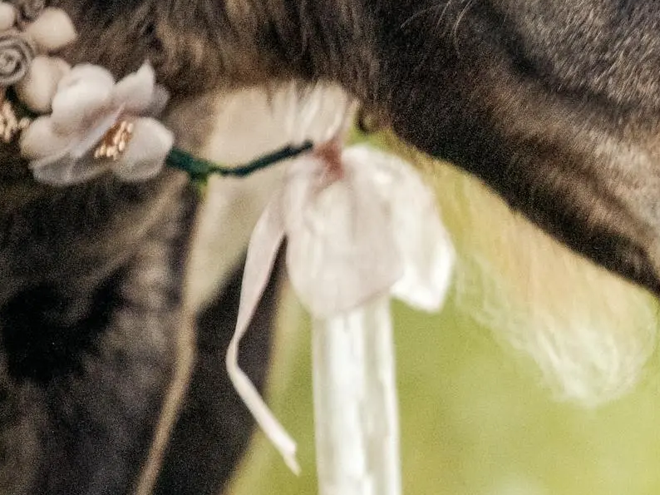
Question: the white flower located at (100, 129), width
Answer: The white flower located at (100, 129) has a width of 5.9 cm.

Question: Need depth of the white flower located at (100, 129) from the camera.
Answer: The distance from the camera to the white flower located at (100, 129) is 85.1 cm.

